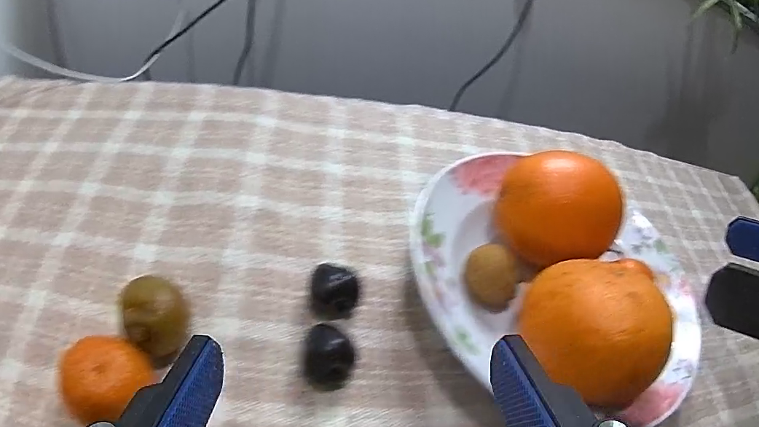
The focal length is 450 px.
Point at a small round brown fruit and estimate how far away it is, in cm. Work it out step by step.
Position in the image: (493, 269)
Edges: (484, 306), (498, 244)
Size in the image = √((498 − 484)² + (306 − 244)²) = 64 px
Real size ≈ 3.1 cm
Depth = focal length × real size ÷ size in the image = 450 × 3.1 ÷ 64 = 21.8 cm
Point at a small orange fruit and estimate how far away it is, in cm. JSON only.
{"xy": [100, 371], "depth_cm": 13.7}
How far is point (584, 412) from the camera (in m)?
0.079
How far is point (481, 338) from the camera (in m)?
0.188
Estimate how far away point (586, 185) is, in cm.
20.7
